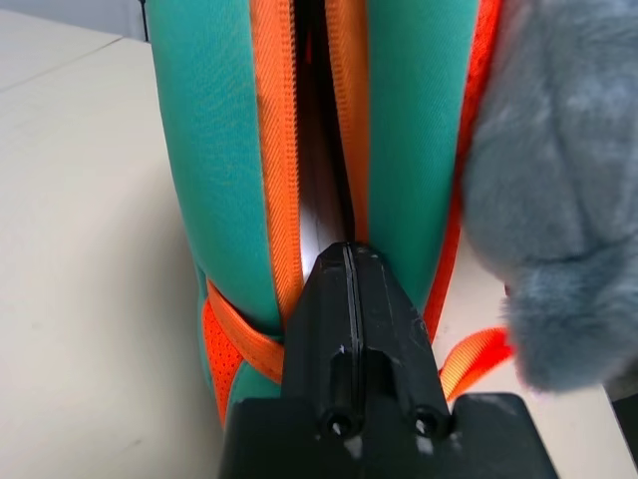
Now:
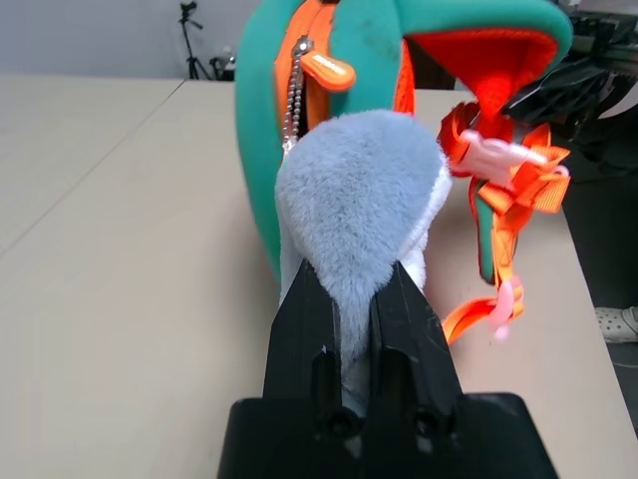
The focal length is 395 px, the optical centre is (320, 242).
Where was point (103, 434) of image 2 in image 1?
out of view
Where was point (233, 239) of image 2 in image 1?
[152, 212]
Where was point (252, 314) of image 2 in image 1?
[158, 317]
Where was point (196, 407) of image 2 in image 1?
[27, 463]
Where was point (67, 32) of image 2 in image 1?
out of view
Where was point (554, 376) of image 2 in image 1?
[567, 444]
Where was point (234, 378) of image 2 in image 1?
[109, 414]
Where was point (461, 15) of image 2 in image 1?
out of view
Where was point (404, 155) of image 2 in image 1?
moved
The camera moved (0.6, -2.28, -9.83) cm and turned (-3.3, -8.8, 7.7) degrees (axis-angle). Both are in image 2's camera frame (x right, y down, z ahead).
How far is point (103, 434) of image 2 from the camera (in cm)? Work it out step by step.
In image 1: out of view, so can't triangulate
Depth by eye ≈ 27.3 cm
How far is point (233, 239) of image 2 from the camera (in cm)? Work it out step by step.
In image 1: (152, 212)
Lens distortion: small
Corrected for the turn = (152, 212) rotated by (3.3, 8.8, -7.7) degrees = (215, 209)
Parallax in y = 209 - 239 = -30 px
Pixels from centre = 209 - 242 = -33 px
Depth = (focal length * move down - pixels from centre * move ahead) / parallax = (395 * (-2.28) - (-33) * (-9.83)) / (-30) = (-900.6 - 324.39) / (-30) = -1224.99 / (-30) = 40.8 cm
